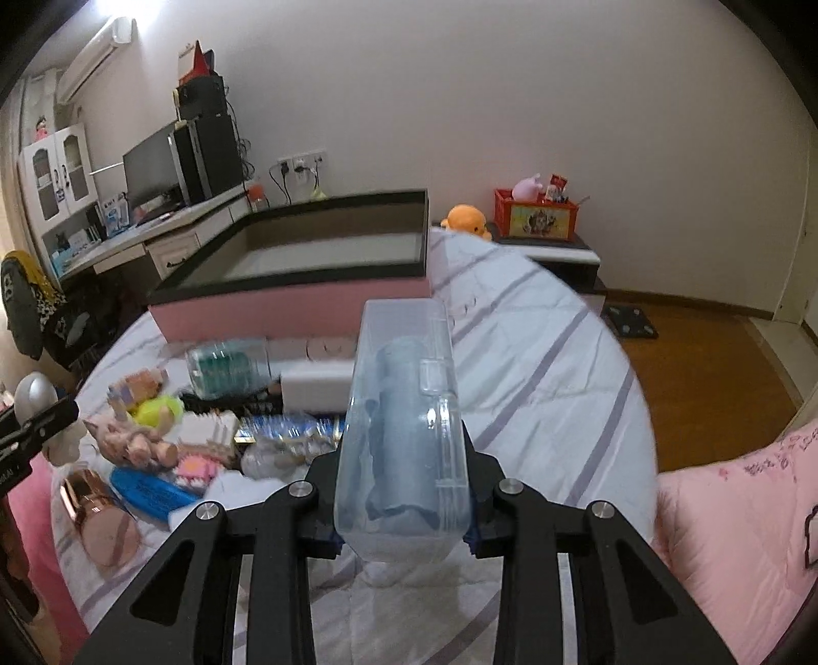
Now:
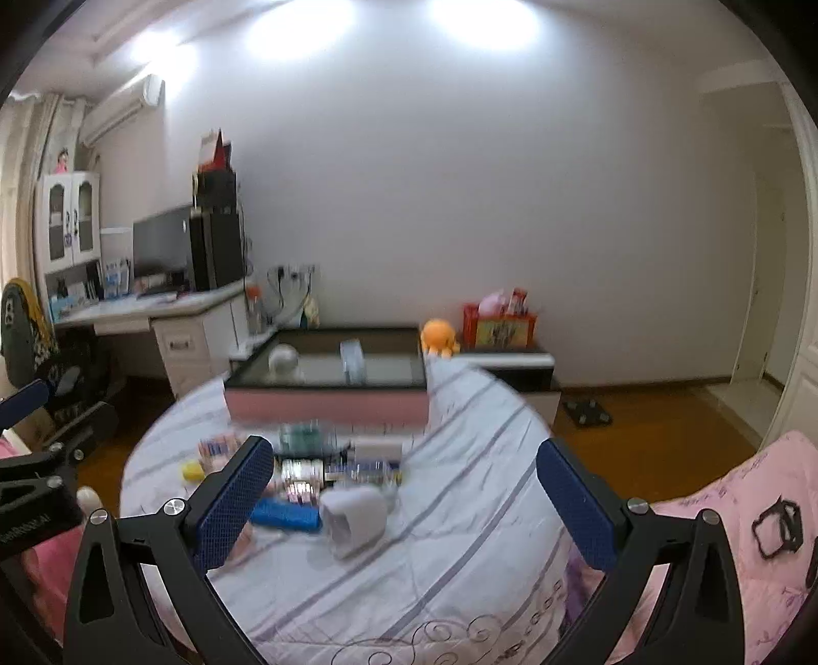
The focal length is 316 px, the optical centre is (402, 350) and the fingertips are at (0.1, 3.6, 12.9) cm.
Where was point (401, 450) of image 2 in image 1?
[350, 388]
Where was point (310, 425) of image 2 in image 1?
[222, 348]
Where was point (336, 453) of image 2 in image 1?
[267, 391]
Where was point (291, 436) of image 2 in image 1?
[201, 365]
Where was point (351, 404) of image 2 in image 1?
[314, 302]
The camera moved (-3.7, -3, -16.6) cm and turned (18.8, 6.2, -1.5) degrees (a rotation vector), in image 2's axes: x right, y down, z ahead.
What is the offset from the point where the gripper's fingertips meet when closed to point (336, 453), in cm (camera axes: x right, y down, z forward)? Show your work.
Match in image 1: (267, 391)
Lens distortion: small
Without the rotation = (267, 391) rotated by (-18.8, -6.2, 1.5) degrees = (204, 507)
Disparity in x = 204 − 336 = -132 px
Pixels from centre = 204 − 402 = -198 px
Depth = (focal length × move right − pixels from centre × move ahead) / disparity = (316 × (-3.7) − (-198) × (-16.6)) / (-132) = (-1169.2 − 3286.8) / (-132) = -4456 / (-132) = 33.8 cm
Right of the camera ≈ -7.4 cm
Down from the camera ≈ 11.6 cm
Offset = (right, down, depth) − fingertips = (-7.4, 11.6, 33.8) − (0.1, 3.6, 12.9) = (-7.5, 8.0, 20.9) cm
Between the fingers? no
